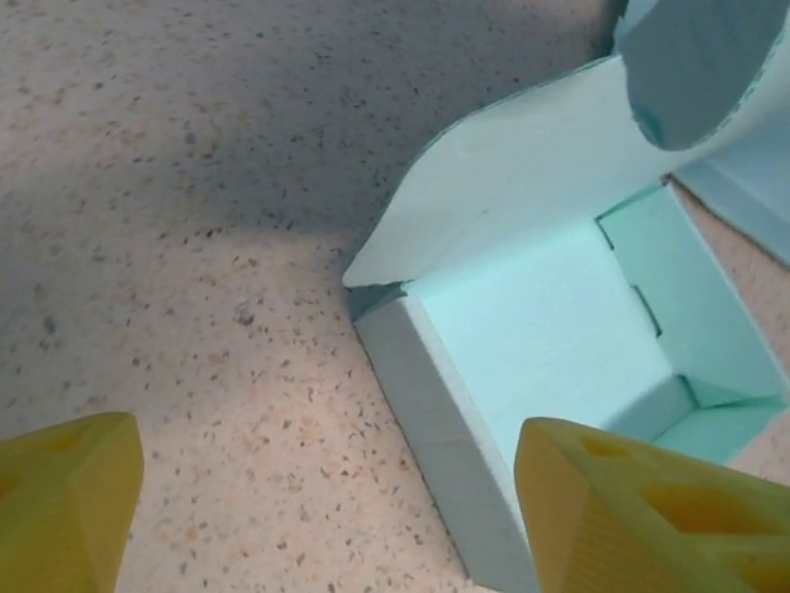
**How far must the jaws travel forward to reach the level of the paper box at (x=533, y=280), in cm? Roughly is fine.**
16 centimetres.

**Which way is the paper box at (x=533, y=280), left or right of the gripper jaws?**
Right.

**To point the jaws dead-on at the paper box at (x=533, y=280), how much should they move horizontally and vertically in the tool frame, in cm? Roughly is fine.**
Right 9 centimetres, down 7 centimetres.

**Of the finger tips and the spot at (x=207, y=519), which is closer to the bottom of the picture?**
The spot at (x=207, y=519).

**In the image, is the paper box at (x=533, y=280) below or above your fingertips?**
Above.

